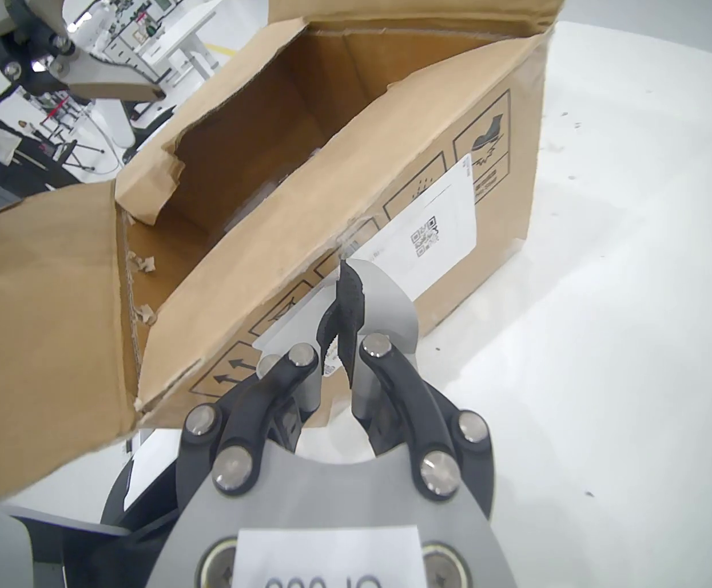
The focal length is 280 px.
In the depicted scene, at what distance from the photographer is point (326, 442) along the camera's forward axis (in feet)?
0.79

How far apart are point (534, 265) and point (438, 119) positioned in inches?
6.39

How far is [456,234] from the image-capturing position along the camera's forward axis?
159 mm

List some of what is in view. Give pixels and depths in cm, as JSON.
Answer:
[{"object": "white shipping label", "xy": [438, 232], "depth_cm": 14.8}]

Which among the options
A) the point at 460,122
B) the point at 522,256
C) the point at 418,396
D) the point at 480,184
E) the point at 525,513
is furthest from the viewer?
the point at 522,256

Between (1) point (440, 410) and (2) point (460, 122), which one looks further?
(2) point (460, 122)

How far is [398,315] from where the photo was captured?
0.10 meters

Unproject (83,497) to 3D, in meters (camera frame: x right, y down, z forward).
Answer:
(-1.239, 0.933, 1.117)

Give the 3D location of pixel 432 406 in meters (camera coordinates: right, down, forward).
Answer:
(0.019, 0.029, 0.072)

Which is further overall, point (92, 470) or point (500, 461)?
point (92, 470)

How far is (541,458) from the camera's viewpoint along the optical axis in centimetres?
17.5

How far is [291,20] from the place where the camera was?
0.727 feet

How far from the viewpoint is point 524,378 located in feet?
0.64

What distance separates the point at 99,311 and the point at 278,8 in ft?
0.99

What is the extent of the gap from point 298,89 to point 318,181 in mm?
220

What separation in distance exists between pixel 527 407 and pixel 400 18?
260mm

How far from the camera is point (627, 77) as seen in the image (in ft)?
0.79

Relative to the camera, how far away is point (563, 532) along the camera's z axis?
0.16m
